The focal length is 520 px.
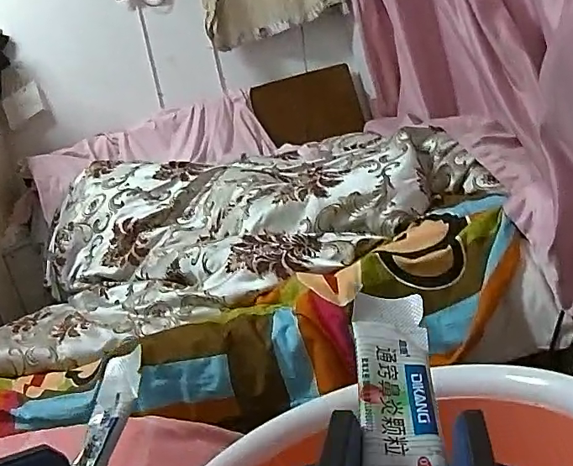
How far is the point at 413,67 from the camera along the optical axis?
1.51m

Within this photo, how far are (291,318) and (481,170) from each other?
0.57 metres

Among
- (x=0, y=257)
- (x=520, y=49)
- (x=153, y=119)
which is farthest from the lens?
(x=153, y=119)

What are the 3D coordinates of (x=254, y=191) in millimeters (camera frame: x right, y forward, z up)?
(-74, 1190, 97)

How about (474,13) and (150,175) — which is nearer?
(474,13)

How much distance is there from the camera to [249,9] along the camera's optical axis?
2.52 meters

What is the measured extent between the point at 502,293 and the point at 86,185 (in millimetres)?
1263

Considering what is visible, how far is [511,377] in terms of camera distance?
0.946ft

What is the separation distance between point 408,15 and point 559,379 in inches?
57.25

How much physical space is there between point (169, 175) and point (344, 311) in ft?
3.04

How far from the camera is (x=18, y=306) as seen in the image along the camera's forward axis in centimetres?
216.5

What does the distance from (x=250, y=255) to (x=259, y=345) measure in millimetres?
227

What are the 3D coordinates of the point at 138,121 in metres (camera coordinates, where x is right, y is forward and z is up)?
(-0.814, 2.671, 0.606)

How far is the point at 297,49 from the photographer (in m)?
2.66

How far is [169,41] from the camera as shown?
261.8 cm

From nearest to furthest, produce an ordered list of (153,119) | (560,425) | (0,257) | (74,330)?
(560,425) < (74,330) < (0,257) < (153,119)

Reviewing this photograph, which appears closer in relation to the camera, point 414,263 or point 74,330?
point 414,263

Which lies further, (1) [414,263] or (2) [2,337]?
(2) [2,337]

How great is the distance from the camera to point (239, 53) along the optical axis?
265.2cm

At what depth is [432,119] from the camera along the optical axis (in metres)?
1.47

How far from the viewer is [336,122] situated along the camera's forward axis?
8.529 ft

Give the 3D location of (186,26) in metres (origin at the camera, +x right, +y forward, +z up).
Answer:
(-0.576, 2.611, 1.112)

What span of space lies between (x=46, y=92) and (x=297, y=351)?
100.22 inches
